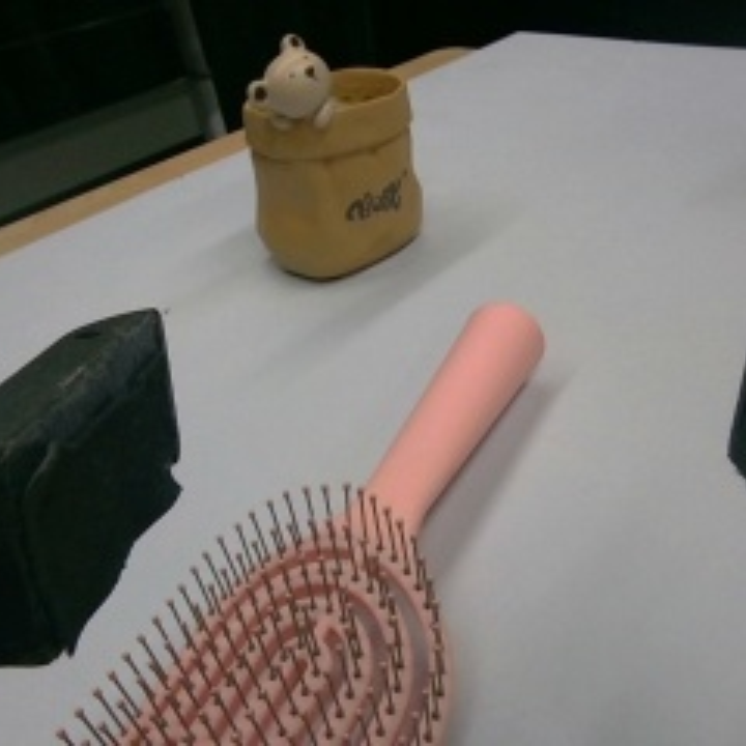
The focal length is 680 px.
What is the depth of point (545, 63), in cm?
58.2
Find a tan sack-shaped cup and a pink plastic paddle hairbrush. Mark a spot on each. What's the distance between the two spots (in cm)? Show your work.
Tan sack-shaped cup: pixel (340, 209), depth ≈ 30.4 cm
Pink plastic paddle hairbrush: pixel (303, 660), depth ≈ 15.7 cm
Offset in the image plane ≈ 14.1 cm
Depth offset = 30.4 − 15.7 = 14.7 cm
Total distance = √(offset in the image plane² + depth offset²) = √(14.1² + 14.7²) = 20.4 cm
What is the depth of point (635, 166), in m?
0.397
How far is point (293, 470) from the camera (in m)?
0.230
